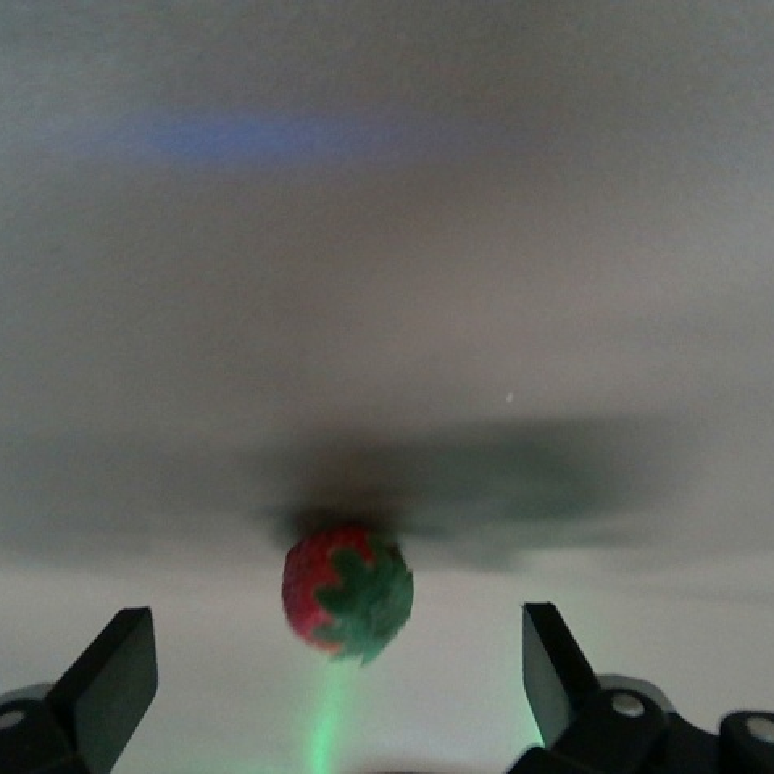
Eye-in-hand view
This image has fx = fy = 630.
fingertip move to the red strawberry (L/R, U/D, F/B): 0.002 m to the right, 0.011 m up, 0.010 m back
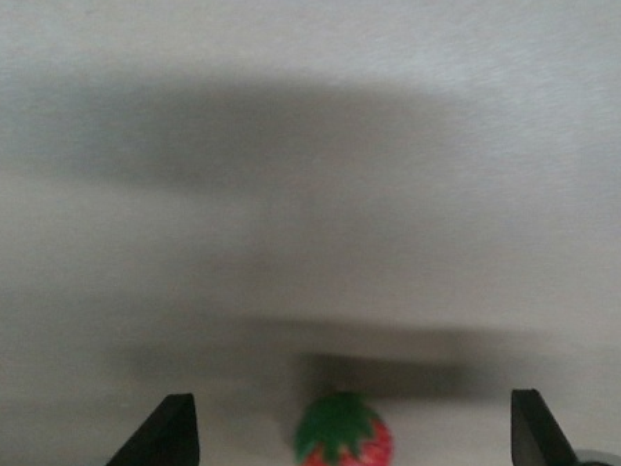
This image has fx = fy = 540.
fingertip move to the red strawberry (L/R, U/D, F/B): 0.005 m to the left, 0.011 m down, 0.004 m forward
